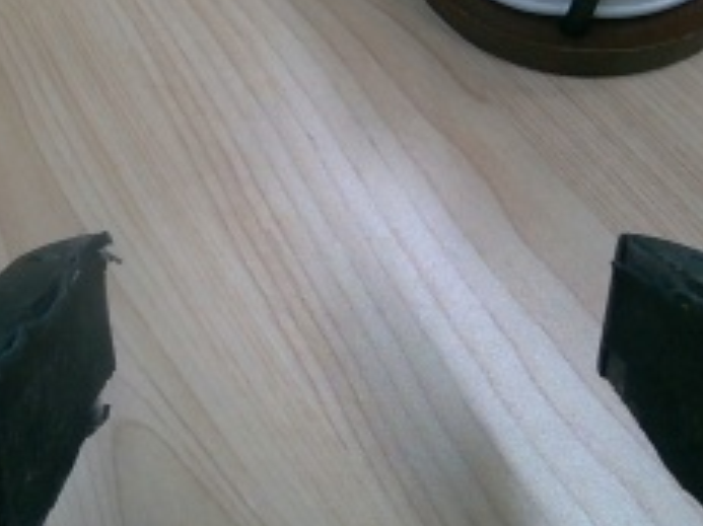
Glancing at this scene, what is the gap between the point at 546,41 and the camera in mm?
186

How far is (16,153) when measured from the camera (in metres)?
0.194

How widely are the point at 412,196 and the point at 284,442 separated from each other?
2.86 inches

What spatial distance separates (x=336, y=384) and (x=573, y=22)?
0.116 meters

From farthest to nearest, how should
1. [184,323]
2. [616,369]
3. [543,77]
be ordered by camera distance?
[543,77], [184,323], [616,369]

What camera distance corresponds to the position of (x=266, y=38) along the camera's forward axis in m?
0.206

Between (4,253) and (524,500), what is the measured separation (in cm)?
15.0

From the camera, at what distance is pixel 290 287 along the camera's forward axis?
172 mm

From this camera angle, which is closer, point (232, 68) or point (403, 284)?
point (403, 284)

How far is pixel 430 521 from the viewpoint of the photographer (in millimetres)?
148

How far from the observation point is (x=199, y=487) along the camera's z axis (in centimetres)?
15.4

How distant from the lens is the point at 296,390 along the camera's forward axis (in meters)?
0.161

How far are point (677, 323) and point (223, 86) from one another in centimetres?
15.4

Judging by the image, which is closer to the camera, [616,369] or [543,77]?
[616,369]

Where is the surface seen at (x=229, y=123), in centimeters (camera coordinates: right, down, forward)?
(-3.6, -4.2, 19.4)

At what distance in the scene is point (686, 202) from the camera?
0.175 metres

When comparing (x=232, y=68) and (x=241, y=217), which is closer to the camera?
(x=241, y=217)

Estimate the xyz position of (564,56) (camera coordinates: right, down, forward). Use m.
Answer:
(0.059, -0.058, 0.187)

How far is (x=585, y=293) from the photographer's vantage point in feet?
0.549

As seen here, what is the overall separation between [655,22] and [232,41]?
0.123 m

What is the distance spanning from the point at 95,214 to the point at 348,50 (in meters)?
0.091

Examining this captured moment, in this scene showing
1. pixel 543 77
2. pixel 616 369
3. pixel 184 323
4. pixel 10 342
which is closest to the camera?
pixel 10 342

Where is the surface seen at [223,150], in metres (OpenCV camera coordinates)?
(-0.038, -0.033, 0.190)
